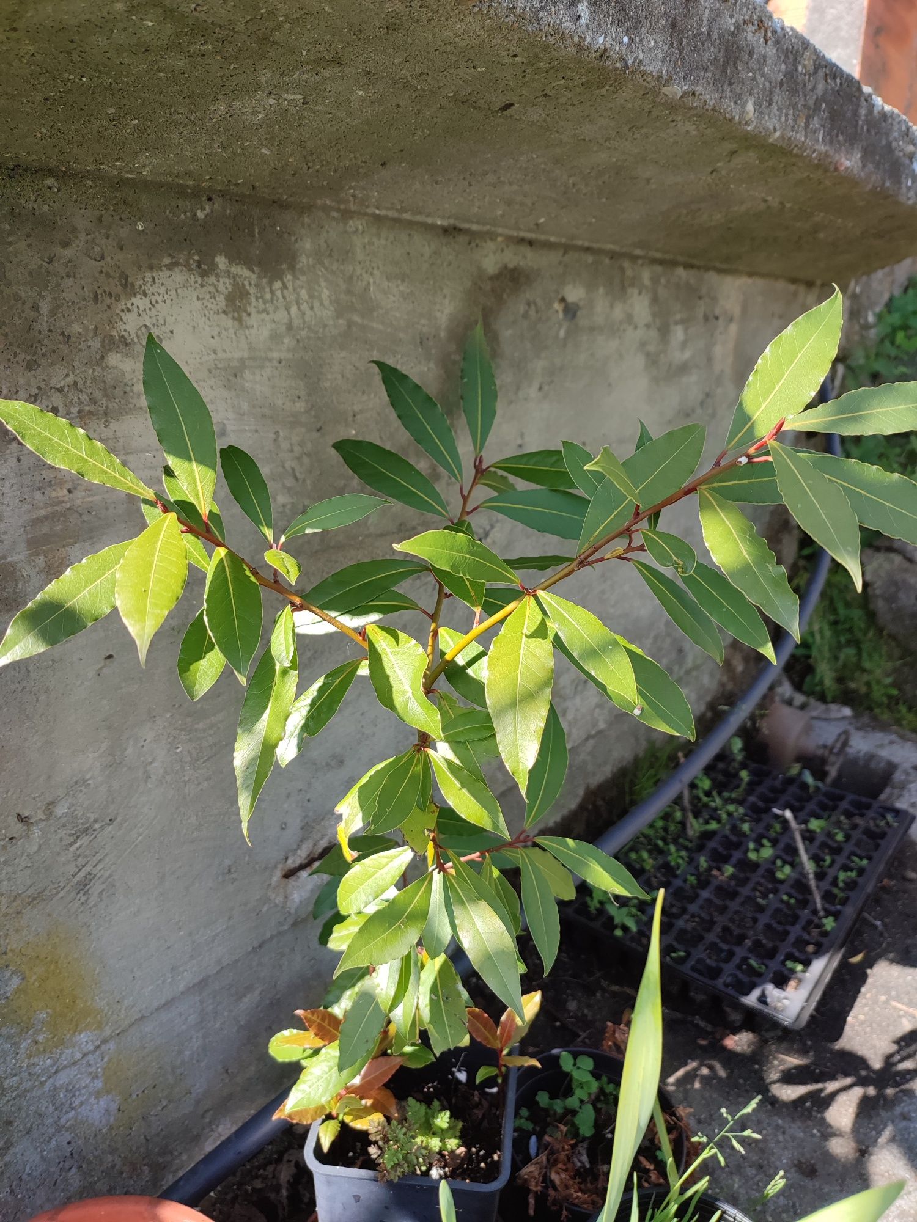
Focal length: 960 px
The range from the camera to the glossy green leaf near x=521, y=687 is 39.7 centimeters.
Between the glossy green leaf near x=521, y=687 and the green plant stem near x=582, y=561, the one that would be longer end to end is the green plant stem.
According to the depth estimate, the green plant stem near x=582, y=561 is 42.9 centimeters from the camera.
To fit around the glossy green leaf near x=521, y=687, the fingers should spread 2.6 centimeters.
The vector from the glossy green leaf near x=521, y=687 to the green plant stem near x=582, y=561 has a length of 7.0 centimeters.
